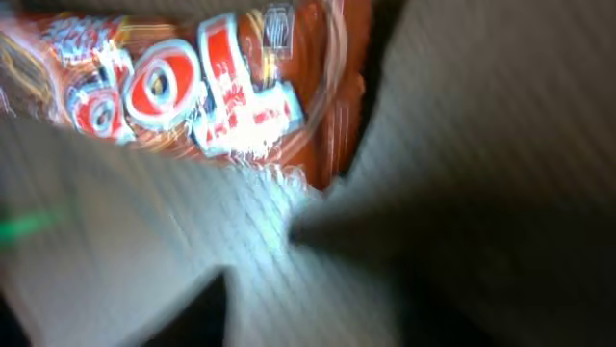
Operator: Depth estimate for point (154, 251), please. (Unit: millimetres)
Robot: Somewhere near 139 mm.
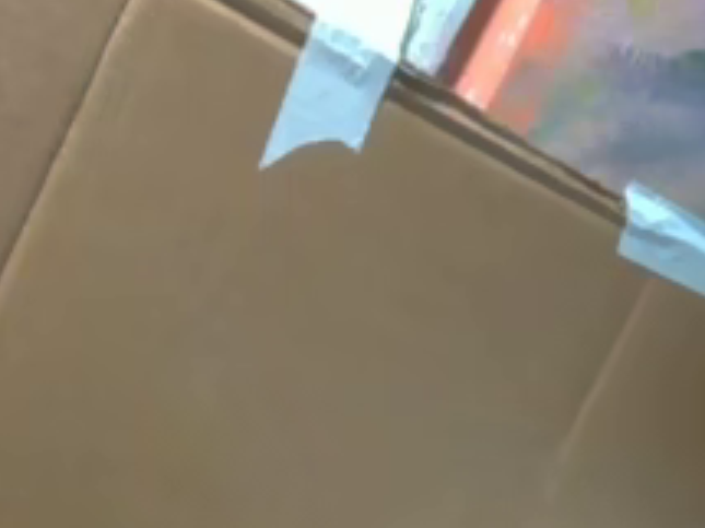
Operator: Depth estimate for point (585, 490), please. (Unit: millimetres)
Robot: Somewhere near 729 mm.
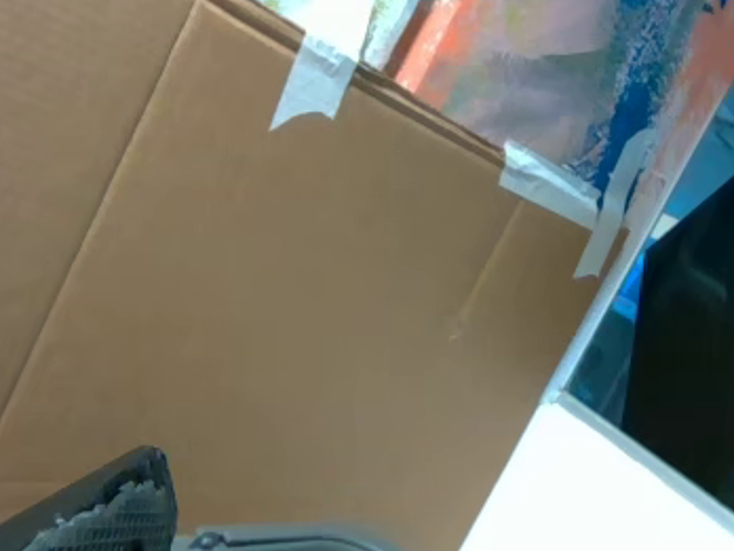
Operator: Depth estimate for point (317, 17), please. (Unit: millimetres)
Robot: Somewhere near 502 mm.
